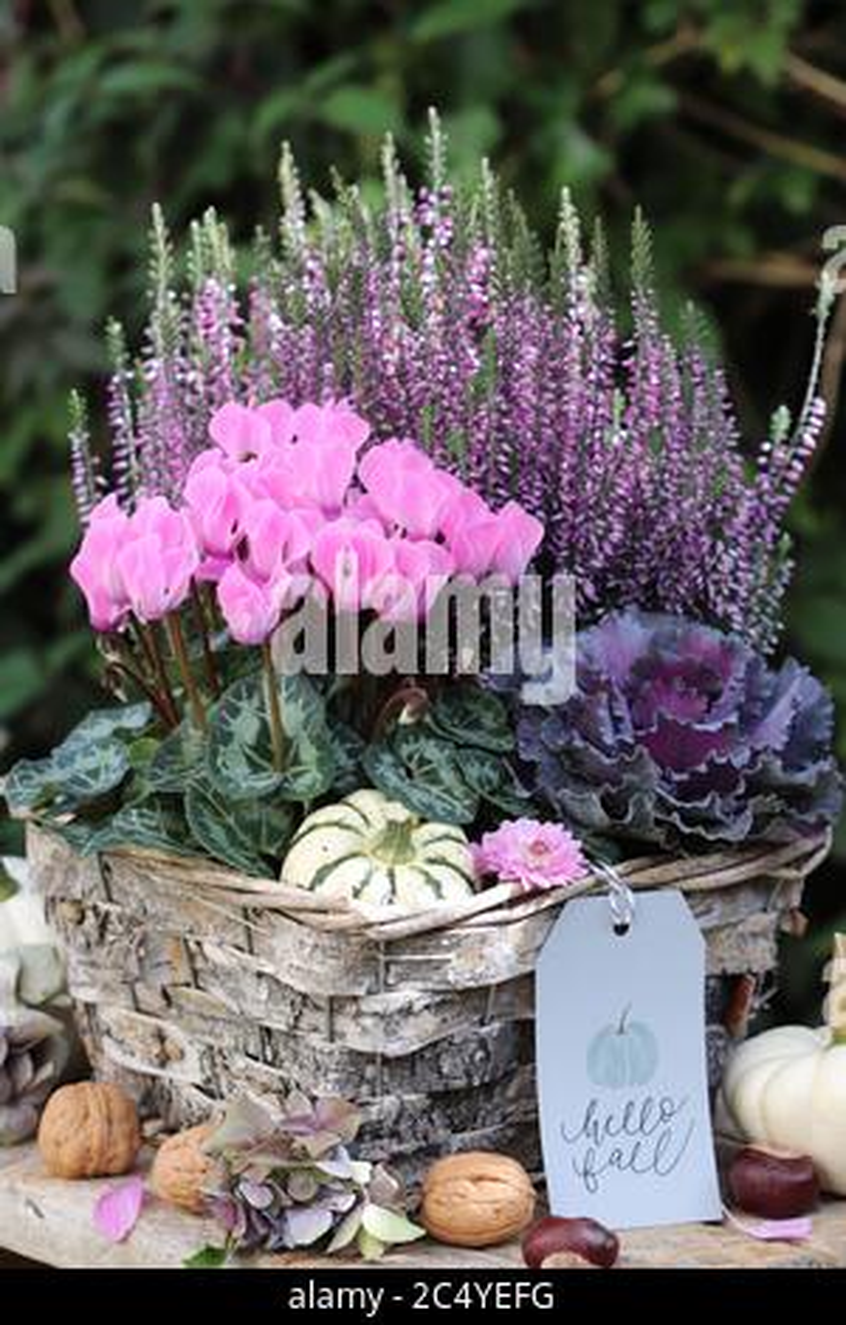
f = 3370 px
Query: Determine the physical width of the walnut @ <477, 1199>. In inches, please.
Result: Approximately 1.3 inches
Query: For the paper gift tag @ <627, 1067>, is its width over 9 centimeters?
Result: No
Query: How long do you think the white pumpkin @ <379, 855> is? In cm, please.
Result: Approximately 6.5 centimeters
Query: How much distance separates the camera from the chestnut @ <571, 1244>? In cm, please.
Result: Approximately 117.1 centimeters
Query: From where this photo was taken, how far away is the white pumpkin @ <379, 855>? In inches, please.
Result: Approximately 47.1 inches
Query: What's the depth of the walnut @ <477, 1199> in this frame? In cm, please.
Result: Approximately 118.5 centimeters
